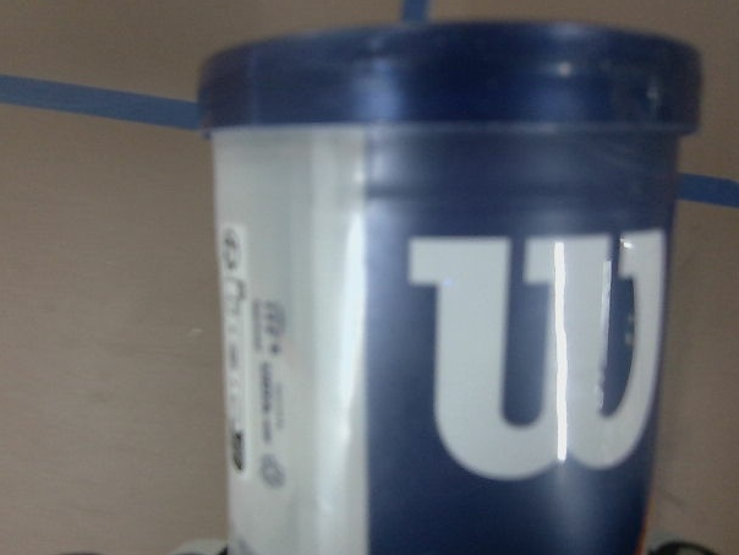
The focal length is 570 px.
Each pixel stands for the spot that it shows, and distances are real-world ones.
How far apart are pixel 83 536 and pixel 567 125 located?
0.789ft

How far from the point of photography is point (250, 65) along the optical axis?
0.063 metres

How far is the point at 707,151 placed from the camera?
0.211 m

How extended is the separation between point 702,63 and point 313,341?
208 millimetres

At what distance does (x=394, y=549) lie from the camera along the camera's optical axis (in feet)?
0.213

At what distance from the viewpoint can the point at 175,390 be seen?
0.216m

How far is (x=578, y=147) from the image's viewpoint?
62 mm

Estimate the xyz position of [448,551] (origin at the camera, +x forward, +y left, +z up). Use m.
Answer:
(0.065, -0.009, -0.032)

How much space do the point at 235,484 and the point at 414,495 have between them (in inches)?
1.28

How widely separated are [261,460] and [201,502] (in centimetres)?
17.2

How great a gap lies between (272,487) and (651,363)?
0.058 m

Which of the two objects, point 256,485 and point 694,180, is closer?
point 256,485

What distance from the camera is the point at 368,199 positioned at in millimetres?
57

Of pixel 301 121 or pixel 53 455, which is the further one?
pixel 53 455

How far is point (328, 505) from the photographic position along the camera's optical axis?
0.067 meters

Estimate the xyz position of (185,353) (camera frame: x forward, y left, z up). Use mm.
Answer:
(215, 70, -29)

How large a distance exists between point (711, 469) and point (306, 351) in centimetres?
22.8

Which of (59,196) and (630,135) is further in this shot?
(59,196)

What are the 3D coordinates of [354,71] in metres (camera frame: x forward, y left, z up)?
(0.056, 0.002, 0.020)

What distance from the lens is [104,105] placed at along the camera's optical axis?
204mm

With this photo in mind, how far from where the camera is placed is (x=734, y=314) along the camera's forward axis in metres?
0.218
